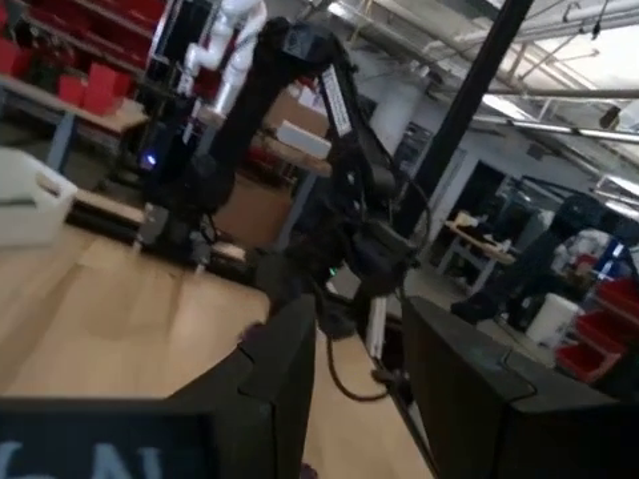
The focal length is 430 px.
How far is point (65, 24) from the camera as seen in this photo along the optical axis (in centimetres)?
366.5

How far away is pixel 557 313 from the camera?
472.0 centimetres

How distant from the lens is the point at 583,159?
5.358 metres

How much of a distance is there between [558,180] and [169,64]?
187.44 inches

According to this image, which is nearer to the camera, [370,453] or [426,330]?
[426,330]

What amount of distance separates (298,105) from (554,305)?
380.1cm

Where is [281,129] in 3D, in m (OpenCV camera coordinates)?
(-0.203, -0.589, 2.321)

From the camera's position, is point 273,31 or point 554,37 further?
point 554,37

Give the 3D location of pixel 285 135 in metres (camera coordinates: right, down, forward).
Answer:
(-0.182, -0.562, 2.328)

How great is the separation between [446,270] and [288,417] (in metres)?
5.692

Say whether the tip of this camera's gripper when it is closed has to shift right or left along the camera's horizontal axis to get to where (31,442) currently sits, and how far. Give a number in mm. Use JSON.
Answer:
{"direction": "left", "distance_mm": 34}

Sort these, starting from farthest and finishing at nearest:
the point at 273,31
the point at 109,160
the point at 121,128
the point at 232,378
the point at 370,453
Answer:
1. the point at 109,160
2. the point at 121,128
3. the point at 273,31
4. the point at 370,453
5. the point at 232,378

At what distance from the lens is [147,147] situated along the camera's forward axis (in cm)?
335.3

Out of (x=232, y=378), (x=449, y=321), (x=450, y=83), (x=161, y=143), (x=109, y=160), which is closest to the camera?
(x=232, y=378)

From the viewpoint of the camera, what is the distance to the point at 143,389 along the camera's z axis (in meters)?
0.431

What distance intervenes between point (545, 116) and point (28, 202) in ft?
19.048

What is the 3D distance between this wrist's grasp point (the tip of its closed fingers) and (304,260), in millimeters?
436

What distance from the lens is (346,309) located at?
2.854ft

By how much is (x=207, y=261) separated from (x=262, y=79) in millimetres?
318

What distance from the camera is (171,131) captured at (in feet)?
9.765

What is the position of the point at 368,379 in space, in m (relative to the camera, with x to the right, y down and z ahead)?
(0.075, 0.218, 0.665)

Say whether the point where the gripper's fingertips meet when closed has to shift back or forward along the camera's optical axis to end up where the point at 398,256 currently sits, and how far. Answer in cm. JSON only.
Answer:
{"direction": "forward", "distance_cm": 38.2}

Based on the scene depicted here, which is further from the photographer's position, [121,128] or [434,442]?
[121,128]

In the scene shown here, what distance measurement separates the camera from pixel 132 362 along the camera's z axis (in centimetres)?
45.9

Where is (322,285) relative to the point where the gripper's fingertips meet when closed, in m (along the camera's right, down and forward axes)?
(-0.007, 0.038, 0.438)

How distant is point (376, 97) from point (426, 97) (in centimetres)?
64.7

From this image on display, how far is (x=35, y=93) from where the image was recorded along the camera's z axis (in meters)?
1.915
